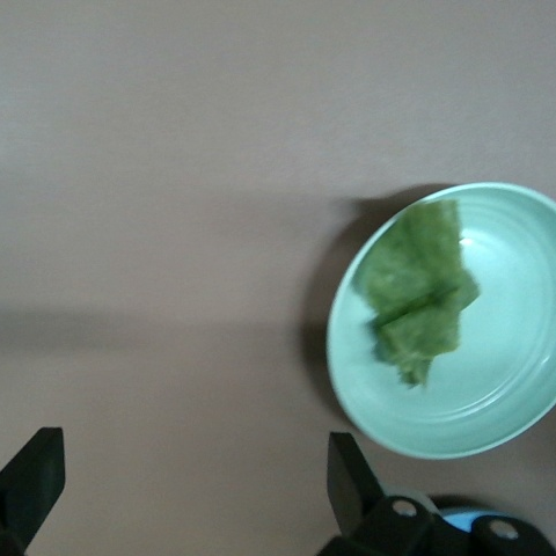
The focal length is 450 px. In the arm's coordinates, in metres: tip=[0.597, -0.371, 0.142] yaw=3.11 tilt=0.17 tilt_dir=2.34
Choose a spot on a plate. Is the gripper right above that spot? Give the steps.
Plate: at (526, 330)
Going straight down, the gripper lands at: (182, 332)
Offset right in the image ≈ 0.252 m
Offset up in the image ≈ -0.012 m
Image right, in the arm's axes = (cos(yaw), sin(yaw)) = (cos(3.11), sin(3.11)) = (-1.000, 0.032)
Image up, in the arm's axes = (-sin(yaw), cos(yaw)) = (-0.032, -1.000)
Move = offset right × image right + offset up × image up = 0.252 × (-1.000, 0.032) + (-0.012) × (-0.032, -1.000) = (-0.252, 0.020) m
Goal = tip + move = (0.597, -0.371) + (-0.252, 0.020) = (0.345, -0.351) m
Distance to move = √((-0.252)² + 0.020²) = 0.253 m
Lined up (within 0.02 m)? 0.253 ≥ 0.02, so no
